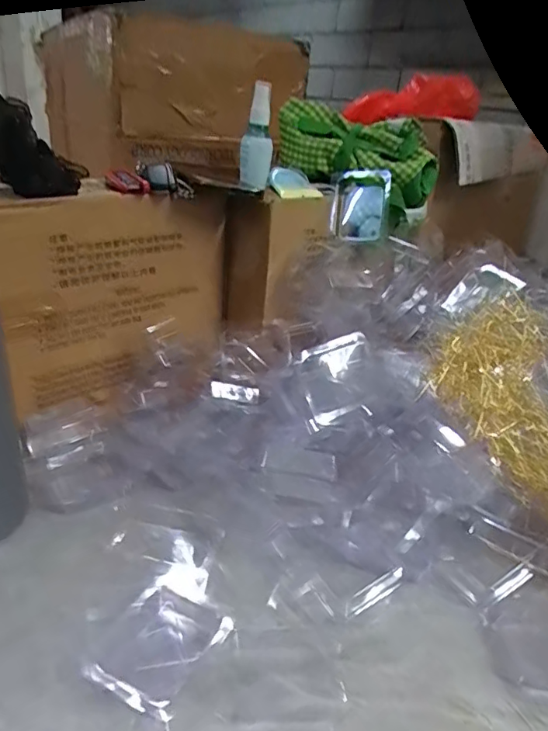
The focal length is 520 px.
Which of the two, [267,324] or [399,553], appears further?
[267,324]

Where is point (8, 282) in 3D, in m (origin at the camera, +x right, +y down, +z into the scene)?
(-0.259, -0.080, 0.502)

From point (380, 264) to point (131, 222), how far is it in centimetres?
30.0

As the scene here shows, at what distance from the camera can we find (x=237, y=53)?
785mm

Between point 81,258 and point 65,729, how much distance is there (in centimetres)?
41.0

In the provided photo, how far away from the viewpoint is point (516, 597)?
44.6cm

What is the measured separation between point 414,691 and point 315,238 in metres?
0.501

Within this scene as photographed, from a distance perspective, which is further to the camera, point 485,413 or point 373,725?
point 485,413

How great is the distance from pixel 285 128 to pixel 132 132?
0.225 meters

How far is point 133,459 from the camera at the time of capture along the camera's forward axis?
21.97 inches

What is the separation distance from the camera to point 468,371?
47.7 centimetres

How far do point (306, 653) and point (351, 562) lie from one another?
0.100 m

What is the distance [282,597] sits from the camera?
475 mm

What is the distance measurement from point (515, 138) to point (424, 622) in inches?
29.57

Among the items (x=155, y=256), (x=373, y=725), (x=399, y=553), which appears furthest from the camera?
(x=155, y=256)

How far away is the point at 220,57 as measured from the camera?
30.06 inches

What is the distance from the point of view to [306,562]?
48.2 cm

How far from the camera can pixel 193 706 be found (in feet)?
1.179

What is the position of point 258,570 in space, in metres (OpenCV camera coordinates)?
(-0.015, 0.191, 0.480)

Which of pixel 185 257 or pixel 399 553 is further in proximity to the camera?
pixel 185 257

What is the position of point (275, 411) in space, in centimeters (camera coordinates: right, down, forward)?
(0.1, 5.0, 56.1)

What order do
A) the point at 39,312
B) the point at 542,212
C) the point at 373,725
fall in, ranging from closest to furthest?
the point at 373,725
the point at 39,312
the point at 542,212

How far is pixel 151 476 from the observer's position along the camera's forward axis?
0.542 m
